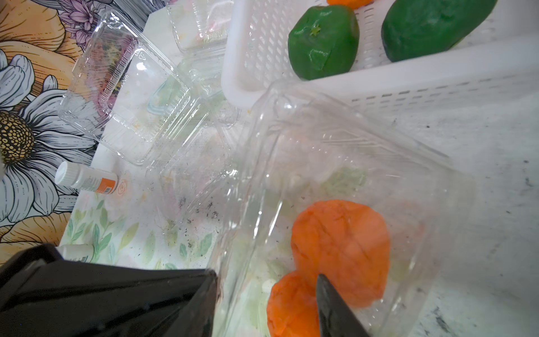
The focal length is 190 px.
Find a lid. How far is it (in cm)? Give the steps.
Pixel: (66, 176)
Edge pixels: (64, 185), (69, 161)
Span in pixels = √((69 - 64)² + (185 - 161)²) = 25 px
Actual span ≈ 4.0 cm
Depth = focal length × actual span / span in pixels = 190 × 4.0 / 25 = 30.4 cm
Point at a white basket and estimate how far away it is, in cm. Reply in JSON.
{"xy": [489, 69], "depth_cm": 8.7}
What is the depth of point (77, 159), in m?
0.502
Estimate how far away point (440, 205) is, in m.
0.160
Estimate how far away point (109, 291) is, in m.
0.085
